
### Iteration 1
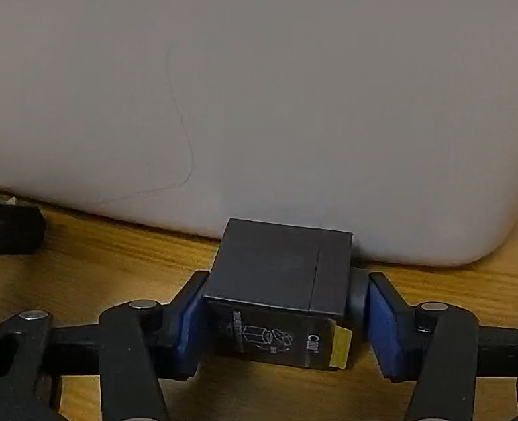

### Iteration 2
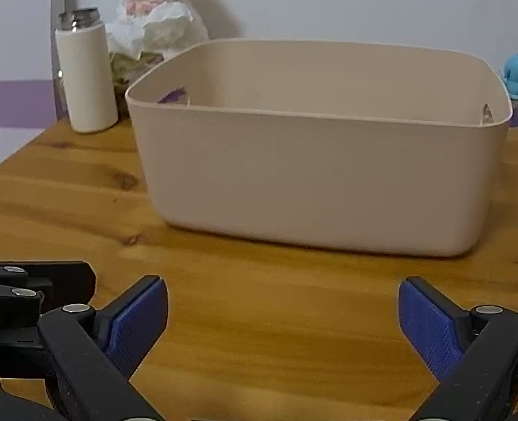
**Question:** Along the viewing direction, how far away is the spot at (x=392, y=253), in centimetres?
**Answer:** 37.5

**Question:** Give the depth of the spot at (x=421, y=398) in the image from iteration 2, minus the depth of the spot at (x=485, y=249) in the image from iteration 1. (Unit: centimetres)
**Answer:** 10.3

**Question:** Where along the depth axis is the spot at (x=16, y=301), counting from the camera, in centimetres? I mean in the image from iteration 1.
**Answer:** 17.1

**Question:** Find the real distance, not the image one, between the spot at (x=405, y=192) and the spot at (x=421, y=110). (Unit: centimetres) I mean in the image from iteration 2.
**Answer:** 19.5

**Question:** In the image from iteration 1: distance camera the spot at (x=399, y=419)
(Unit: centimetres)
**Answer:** 13.8

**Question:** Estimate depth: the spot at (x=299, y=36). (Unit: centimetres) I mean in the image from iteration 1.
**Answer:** 11.2

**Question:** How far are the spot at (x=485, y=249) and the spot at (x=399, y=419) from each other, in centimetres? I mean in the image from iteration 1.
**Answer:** 6.9

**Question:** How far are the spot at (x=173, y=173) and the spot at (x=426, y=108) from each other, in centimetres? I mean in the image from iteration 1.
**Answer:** 8.0

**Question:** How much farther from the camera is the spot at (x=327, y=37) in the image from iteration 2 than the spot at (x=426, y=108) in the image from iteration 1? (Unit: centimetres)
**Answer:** 65.2

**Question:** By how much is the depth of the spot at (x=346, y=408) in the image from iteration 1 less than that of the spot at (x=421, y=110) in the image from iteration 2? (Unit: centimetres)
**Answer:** 35.2

